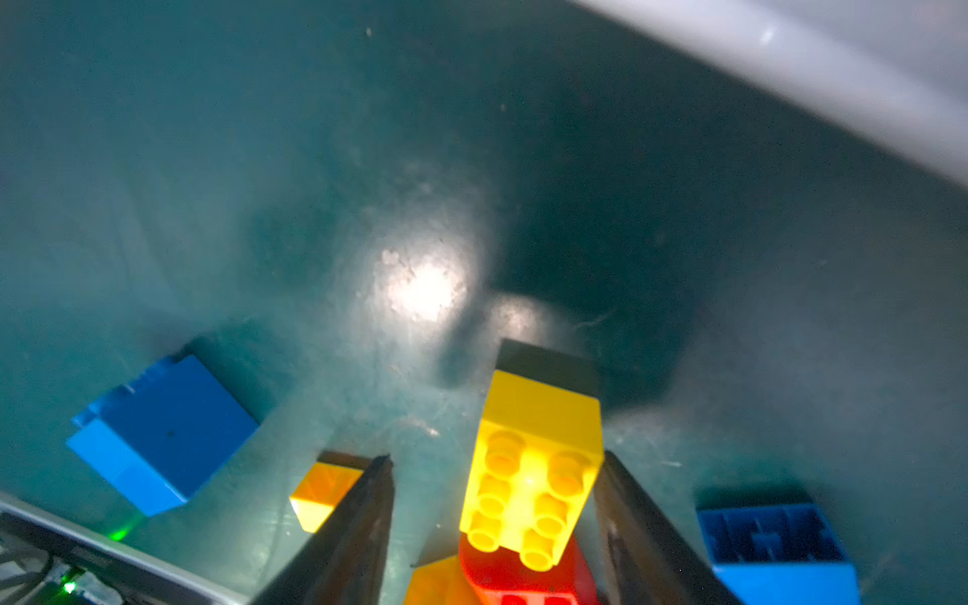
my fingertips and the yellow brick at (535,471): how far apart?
I estimate 0.7 inches.
